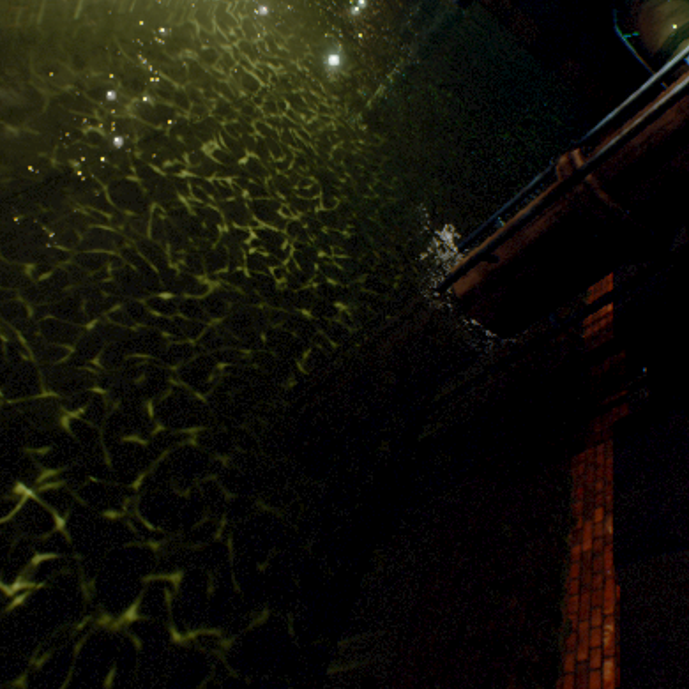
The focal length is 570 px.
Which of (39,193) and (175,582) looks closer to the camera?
(175,582)

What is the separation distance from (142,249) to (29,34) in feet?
13.9

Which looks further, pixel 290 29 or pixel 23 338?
pixel 290 29

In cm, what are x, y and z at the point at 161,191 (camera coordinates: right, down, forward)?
(-353, -296, 1037)

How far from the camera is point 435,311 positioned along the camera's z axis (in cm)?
657

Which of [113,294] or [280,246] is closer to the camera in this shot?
[113,294]

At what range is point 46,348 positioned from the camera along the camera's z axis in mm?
7417

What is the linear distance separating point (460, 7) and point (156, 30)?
8270mm

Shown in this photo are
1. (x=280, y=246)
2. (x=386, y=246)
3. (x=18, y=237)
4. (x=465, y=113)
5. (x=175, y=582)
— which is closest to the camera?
(x=175, y=582)

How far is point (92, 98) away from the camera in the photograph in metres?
10.1

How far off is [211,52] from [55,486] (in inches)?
456

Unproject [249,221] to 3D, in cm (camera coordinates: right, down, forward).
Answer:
(-206, -266, 1185)

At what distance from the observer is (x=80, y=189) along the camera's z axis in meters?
9.12

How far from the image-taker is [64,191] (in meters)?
8.89

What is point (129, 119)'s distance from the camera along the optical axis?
1071 centimetres

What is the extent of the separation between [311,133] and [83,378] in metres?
10.8

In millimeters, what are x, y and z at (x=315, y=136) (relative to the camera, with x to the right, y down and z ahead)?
(-882, -5883, 15759)

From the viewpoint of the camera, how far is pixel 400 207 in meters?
16.1

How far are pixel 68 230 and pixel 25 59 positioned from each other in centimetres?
334

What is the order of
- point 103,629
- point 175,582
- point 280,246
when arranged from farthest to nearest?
point 280,246 → point 175,582 → point 103,629

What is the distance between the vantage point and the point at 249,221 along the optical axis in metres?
11.9

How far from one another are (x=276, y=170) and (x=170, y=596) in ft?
33.1

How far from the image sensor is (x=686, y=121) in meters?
4.87
